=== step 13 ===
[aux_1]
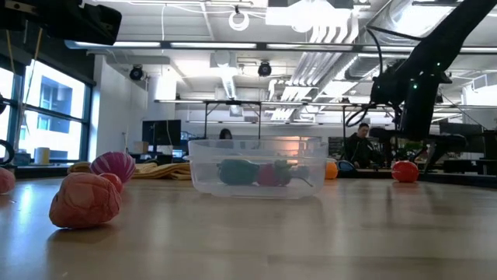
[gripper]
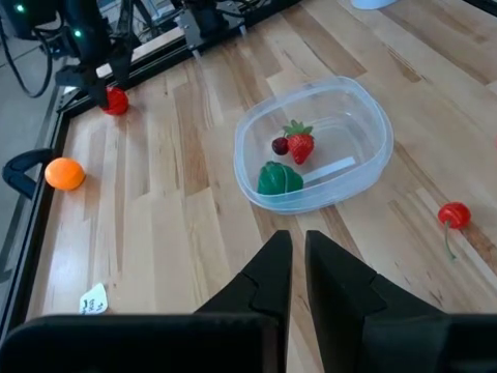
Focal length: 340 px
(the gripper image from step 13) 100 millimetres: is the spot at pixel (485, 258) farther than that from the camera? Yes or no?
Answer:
yes
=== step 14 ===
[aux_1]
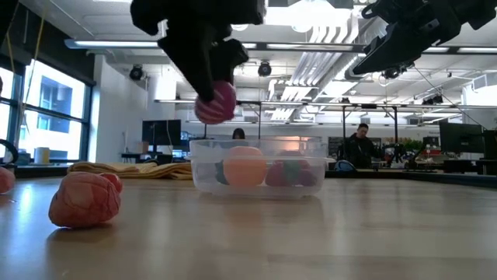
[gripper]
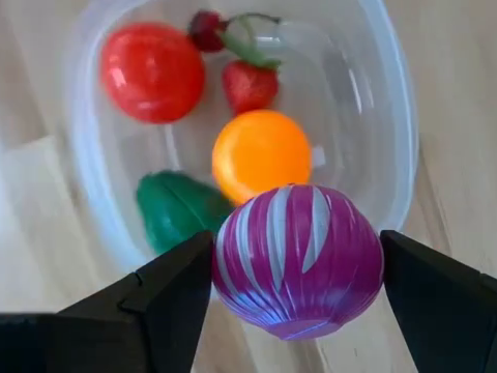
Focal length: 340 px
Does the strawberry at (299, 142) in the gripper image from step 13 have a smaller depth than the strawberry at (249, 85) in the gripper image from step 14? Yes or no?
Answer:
no
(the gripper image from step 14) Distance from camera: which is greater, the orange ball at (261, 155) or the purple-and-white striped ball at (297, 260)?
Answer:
the orange ball
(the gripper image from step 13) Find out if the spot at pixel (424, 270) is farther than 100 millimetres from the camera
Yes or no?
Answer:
yes
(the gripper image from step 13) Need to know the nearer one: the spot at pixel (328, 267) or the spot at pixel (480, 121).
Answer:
the spot at pixel (328, 267)
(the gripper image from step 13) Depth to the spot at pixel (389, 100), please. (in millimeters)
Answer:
412 millimetres
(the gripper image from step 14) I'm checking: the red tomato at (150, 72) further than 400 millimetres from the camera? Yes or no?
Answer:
no
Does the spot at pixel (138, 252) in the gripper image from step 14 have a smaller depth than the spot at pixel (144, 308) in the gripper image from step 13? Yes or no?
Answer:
yes
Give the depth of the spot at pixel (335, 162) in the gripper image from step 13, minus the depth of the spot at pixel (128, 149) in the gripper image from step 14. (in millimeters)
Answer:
157 millimetres
